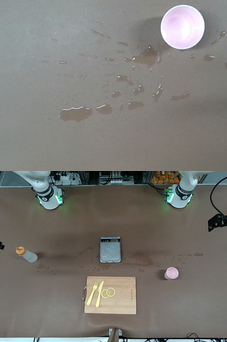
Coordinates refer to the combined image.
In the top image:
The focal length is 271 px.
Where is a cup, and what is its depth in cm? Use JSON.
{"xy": [182, 26], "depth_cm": 50.0}
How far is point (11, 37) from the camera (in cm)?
56.9
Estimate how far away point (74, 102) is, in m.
0.60
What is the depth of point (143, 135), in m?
0.61
